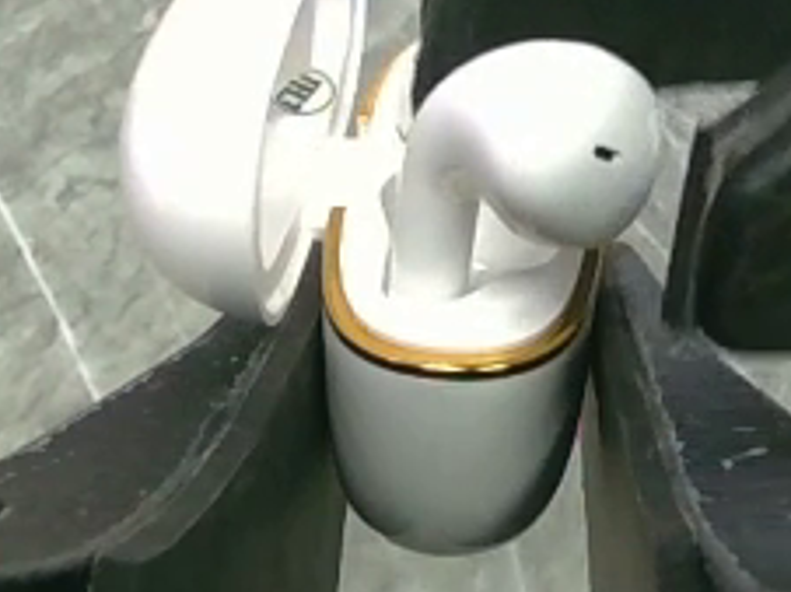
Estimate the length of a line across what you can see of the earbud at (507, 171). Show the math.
Real size ≈ 1.9 cm
Endpoints: (400, 171), (656, 171)
Size in the image = 656 − 400 = 256 px
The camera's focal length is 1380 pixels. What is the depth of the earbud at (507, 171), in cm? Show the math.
Distance = focal length × real size / size in the image = 1380 × 1.9 / 256 = 10.2 cm
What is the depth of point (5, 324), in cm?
41.6
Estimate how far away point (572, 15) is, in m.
0.120
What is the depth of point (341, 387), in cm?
11.2
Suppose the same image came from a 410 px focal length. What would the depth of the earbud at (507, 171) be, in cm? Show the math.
Distance = focal length × real size / size in the image = 410 × 1.9 / 256 = 3.0 cm
